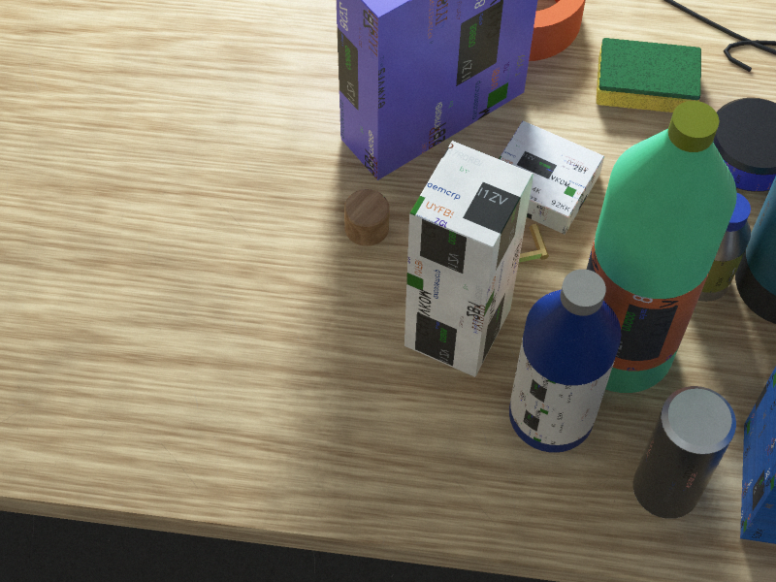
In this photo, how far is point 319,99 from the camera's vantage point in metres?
1.293

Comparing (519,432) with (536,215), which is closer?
(519,432)

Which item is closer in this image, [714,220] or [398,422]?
[714,220]

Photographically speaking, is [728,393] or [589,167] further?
[589,167]

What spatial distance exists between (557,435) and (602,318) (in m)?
0.141

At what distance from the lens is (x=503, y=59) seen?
122.8cm

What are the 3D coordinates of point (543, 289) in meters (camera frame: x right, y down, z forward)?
(0.134, -0.001, 1.191)

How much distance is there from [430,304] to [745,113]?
37.1 cm

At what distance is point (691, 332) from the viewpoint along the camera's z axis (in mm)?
1171

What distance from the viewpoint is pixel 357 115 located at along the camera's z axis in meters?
1.204

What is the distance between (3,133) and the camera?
1.270 m

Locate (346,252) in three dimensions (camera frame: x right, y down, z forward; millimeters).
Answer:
(-36, -33, 1208)

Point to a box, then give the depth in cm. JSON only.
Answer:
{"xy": [464, 256], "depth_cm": 100.1}

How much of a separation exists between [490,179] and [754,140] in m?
0.342

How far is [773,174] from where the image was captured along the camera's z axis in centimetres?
121.7

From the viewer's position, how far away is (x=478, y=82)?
4.037 ft

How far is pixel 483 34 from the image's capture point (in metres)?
1.174

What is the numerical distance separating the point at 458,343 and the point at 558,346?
0.143m
